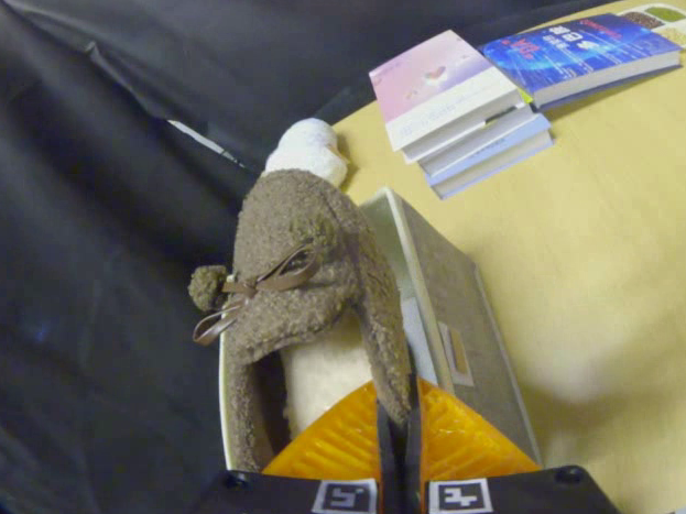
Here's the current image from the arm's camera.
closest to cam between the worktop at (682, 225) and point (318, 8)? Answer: worktop at (682, 225)
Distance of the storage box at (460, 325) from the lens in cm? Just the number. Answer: 24.1
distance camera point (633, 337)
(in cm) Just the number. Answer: 24.2
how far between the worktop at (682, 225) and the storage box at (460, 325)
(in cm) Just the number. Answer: 26.4
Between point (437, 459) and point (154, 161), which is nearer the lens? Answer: point (437, 459)
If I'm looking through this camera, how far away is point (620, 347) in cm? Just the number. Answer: 24.8
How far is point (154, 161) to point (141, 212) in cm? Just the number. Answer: 14.3
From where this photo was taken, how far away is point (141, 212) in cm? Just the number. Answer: 64.1
